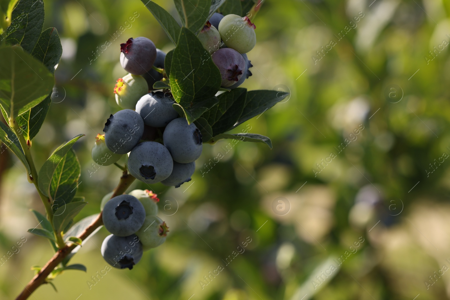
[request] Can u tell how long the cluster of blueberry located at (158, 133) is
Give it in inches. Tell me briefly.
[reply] 3.9 in.
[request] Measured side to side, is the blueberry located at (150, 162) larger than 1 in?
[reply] no
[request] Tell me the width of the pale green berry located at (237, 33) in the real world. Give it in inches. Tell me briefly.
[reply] Looks like 0.5 in.
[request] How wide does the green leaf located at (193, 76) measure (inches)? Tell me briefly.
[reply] About 0.7 in across.
